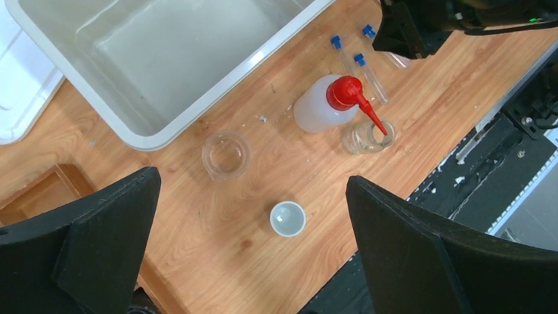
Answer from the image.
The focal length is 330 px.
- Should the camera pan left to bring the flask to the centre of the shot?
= no
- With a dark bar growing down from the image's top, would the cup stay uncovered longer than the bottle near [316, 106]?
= yes
